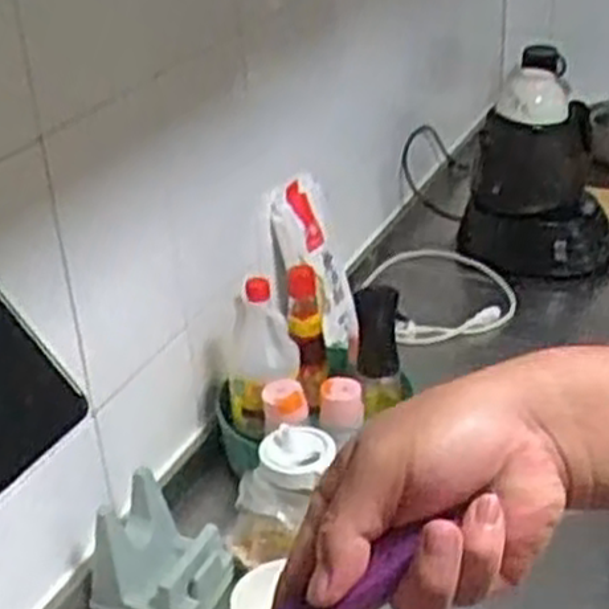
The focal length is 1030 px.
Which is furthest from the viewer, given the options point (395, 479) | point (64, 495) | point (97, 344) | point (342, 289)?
point (342, 289)

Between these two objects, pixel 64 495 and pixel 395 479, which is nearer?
pixel 395 479

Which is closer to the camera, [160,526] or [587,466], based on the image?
[587,466]

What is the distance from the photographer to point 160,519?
1076 mm

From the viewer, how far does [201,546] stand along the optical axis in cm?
104.9

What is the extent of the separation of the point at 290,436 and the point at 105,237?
308mm

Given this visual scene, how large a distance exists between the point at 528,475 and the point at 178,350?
881mm

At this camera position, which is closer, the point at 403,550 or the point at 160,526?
the point at 403,550

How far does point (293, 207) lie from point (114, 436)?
0.38 metres

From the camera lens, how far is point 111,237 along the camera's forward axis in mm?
1167

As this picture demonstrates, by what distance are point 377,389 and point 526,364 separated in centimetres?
79.4

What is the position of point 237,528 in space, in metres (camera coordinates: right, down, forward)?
(-0.071, 0.239, 1.088)

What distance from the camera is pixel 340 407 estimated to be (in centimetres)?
114.9

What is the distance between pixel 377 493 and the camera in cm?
38.3

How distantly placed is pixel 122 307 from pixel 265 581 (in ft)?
1.31

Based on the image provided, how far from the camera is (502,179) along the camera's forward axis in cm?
155.2

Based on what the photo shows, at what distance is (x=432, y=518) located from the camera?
1.274ft

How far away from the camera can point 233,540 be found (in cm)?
109.4

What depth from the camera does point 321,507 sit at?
415mm

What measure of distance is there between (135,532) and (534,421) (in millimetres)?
728

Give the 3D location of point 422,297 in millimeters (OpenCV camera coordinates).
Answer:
(200, -11, 1751)

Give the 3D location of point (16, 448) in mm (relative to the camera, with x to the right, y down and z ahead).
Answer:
(-88, 44, 315)

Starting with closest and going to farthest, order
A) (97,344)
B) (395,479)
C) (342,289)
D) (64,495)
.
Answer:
1. (395,479)
2. (64,495)
3. (97,344)
4. (342,289)
